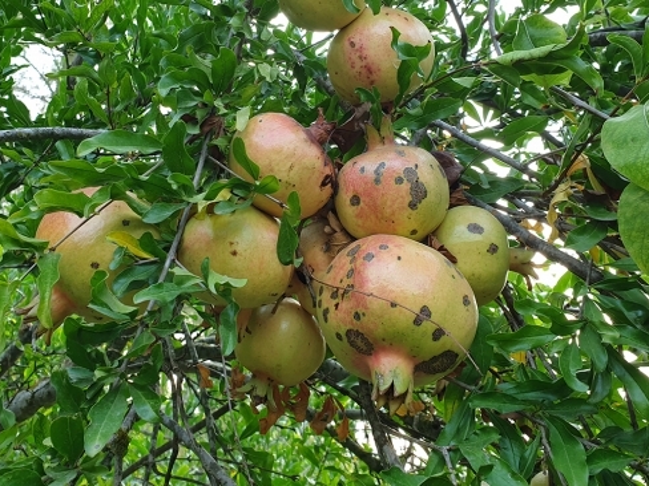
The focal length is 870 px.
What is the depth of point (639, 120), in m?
0.439
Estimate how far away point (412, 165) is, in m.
0.550
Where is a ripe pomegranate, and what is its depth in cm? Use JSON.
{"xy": [395, 315], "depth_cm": 48.7}
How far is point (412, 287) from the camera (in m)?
0.489
